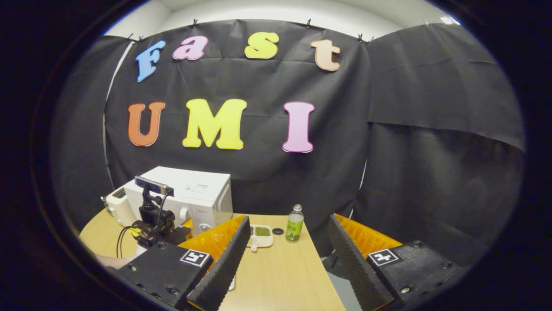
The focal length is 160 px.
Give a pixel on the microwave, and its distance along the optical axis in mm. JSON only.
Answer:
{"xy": [188, 195], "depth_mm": 487}

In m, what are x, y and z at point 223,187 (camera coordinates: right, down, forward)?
(-0.216, 0.148, 0.615)

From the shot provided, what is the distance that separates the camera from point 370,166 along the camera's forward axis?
88.5cm

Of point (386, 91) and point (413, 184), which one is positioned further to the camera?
point (386, 91)

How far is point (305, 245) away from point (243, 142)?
66.6cm

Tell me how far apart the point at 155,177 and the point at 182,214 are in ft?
1.098

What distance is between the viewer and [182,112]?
76.9 centimetres

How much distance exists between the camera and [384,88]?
2.299 feet

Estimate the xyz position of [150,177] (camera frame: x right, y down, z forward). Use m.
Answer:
(-0.621, 0.118, 0.586)

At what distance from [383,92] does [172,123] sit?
127.0 cm

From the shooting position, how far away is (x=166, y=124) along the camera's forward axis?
765 millimetres

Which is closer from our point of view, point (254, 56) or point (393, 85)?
point (393, 85)

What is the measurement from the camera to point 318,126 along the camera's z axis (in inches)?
34.12

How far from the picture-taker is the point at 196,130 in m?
0.810

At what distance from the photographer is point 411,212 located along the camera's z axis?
51.2cm

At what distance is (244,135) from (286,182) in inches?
15.50

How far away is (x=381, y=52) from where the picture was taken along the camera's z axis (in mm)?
637

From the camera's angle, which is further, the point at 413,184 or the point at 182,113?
the point at 182,113
